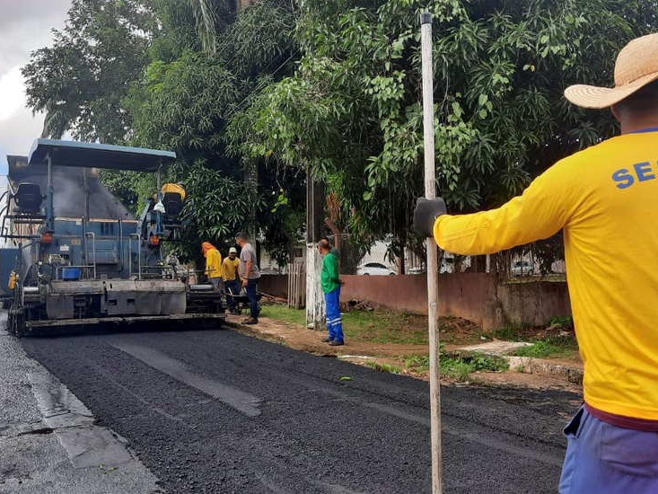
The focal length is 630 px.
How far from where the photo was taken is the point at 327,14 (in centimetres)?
967

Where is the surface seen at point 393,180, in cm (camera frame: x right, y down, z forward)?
(91, -94, 888)

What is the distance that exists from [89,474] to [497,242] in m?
3.17

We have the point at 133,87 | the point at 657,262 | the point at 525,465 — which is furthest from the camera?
the point at 133,87

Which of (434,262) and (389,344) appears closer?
(434,262)

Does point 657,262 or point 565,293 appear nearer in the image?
point 657,262

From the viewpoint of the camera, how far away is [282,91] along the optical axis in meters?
8.90

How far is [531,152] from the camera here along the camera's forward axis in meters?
9.50

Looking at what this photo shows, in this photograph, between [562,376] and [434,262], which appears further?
[562,376]

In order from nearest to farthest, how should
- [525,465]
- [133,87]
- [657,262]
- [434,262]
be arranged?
[657,262] < [434,262] < [525,465] < [133,87]

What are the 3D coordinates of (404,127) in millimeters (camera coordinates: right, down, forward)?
(980, -1556, 8179)

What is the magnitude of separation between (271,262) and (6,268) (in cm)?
1497

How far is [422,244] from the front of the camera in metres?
12.6

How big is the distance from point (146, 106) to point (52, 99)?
863 centimetres

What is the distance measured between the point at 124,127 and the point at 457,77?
18.3 meters

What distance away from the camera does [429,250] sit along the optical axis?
2.69m

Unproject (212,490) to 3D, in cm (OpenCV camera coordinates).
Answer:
(-68, 141, 366)

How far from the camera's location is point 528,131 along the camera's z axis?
330 inches

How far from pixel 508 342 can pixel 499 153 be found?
2953 millimetres

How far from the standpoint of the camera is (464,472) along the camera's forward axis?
390 cm

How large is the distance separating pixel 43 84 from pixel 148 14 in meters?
4.75

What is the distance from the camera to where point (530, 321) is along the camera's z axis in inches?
428

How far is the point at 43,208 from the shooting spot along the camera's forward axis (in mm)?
10867
